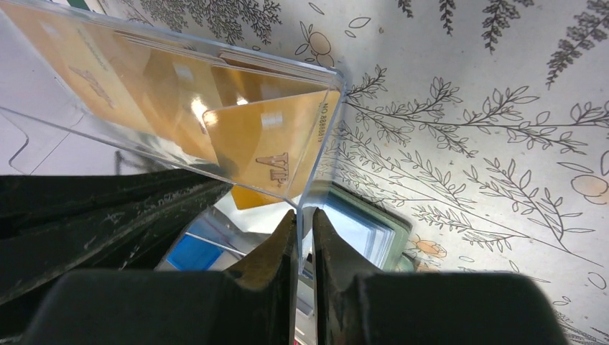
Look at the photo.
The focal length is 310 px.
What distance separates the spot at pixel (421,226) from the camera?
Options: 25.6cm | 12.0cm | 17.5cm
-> 17.5cm
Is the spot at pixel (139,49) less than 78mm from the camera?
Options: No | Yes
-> No
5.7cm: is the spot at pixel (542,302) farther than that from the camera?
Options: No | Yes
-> No
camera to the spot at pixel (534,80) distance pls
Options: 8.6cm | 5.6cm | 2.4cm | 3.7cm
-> 8.6cm
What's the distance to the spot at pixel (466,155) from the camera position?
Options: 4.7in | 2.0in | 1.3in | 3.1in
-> 4.7in
